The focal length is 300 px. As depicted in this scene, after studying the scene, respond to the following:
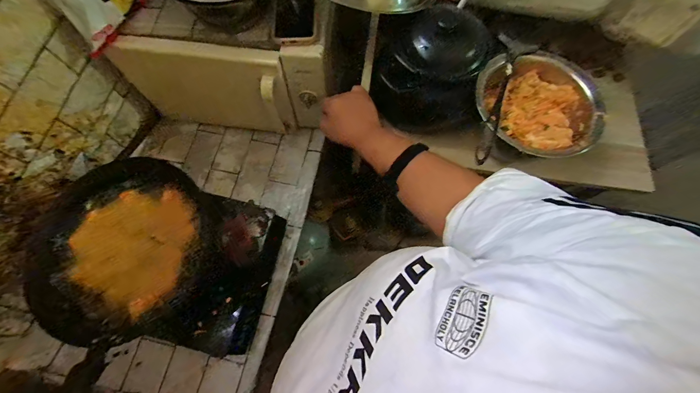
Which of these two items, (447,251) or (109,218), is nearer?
(447,251)

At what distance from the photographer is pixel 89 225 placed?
0.525 metres

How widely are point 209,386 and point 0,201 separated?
19.47 inches

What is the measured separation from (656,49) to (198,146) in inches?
39.31

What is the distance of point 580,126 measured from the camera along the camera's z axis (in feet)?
1.751

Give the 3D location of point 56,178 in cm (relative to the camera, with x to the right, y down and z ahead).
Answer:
(-57.6, -3.5, 59.7)

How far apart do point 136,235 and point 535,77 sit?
0.782 meters

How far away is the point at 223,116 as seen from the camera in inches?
30.09

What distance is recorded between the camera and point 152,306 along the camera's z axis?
515mm

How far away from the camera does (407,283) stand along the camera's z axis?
12.44 inches

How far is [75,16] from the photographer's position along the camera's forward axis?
52.5 centimetres

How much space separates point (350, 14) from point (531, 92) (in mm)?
370

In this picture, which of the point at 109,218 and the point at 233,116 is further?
the point at 233,116

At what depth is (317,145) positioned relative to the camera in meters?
0.756

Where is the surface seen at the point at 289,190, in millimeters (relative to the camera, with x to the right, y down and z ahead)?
(-148, -16, 737)

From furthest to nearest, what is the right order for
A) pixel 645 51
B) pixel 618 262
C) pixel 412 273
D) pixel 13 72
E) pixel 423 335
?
pixel 645 51
pixel 13 72
pixel 412 273
pixel 423 335
pixel 618 262

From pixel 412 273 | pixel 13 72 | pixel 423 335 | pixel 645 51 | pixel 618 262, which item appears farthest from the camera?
pixel 645 51

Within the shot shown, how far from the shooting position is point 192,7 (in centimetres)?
52.4

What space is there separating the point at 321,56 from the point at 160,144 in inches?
19.76

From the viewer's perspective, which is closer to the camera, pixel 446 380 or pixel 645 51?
pixel 446 380

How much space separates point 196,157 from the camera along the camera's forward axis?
0.774 m

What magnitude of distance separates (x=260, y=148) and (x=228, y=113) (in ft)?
0.368

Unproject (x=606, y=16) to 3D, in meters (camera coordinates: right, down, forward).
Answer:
(0.514, -0.361, 0.610)
